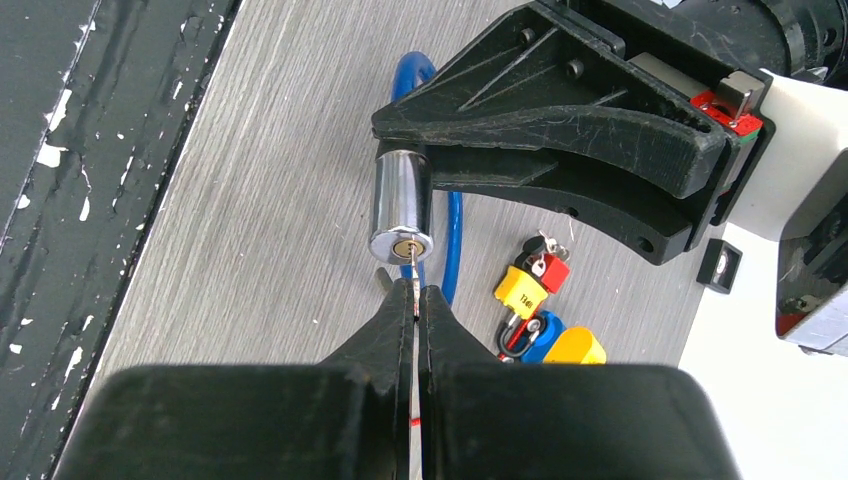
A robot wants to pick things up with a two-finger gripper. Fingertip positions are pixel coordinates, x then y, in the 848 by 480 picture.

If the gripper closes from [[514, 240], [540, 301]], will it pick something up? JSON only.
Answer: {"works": true}

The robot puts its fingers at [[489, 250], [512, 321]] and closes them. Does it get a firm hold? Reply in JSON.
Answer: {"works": false, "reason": "slips"}

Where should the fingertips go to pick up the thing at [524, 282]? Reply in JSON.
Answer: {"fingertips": [[495, 307], [537, 232]]}

